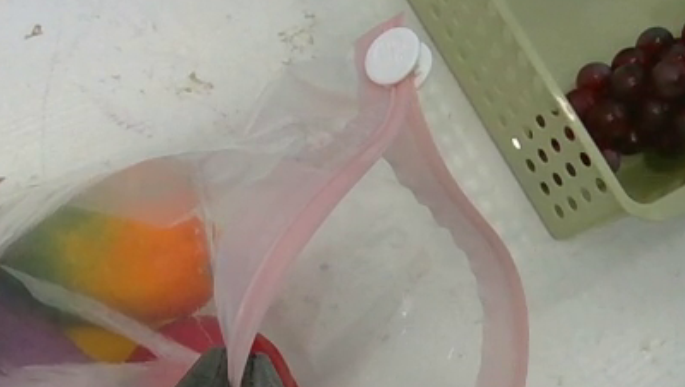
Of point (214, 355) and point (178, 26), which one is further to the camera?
point (178, 26)

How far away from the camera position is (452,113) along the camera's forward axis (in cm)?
45.3

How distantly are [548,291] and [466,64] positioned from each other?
13.7cm

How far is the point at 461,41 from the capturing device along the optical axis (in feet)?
1.427

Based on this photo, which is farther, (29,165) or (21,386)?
(29,165)

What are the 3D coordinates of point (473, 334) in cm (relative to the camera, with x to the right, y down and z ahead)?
(7.2, 7.8, 41.3)

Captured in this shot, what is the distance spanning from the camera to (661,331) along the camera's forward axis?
1.427 feet

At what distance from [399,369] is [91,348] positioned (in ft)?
0.602

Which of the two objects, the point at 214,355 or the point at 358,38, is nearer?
the point at 214,355

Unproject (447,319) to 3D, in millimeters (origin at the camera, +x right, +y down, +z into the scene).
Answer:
(57, 70, 412)

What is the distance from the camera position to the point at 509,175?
44.7 cm

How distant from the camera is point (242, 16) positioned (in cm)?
44.7

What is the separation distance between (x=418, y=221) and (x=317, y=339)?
0.090 meters

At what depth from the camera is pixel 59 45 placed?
1.374 ft

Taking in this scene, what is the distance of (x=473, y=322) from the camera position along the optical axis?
0.414 meters

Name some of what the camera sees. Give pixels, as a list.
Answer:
- pink zipper strip (488,312)
- white slider (391,53)

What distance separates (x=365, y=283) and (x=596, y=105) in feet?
0.527

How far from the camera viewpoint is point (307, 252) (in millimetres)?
407
